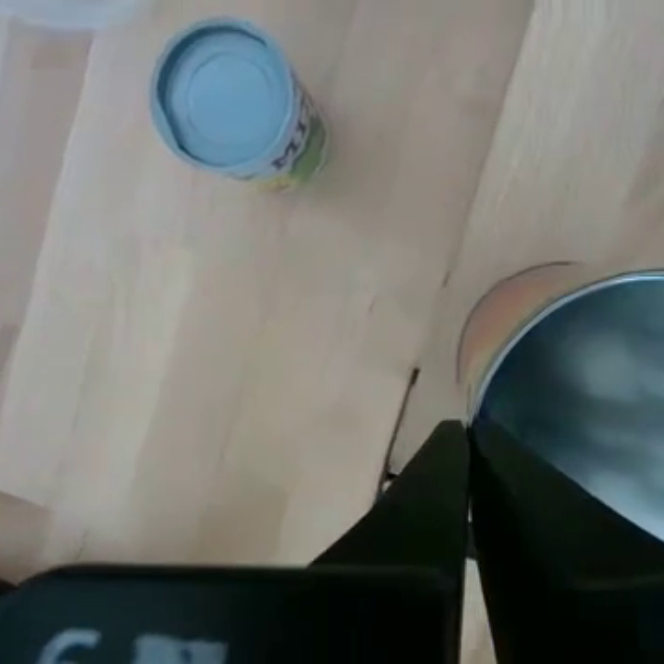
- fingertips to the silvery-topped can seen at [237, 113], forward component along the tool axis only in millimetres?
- 185 mm
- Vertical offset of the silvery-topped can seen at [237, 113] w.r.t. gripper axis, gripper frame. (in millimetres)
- 59 mm up
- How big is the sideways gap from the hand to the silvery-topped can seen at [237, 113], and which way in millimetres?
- 86 mm to the left
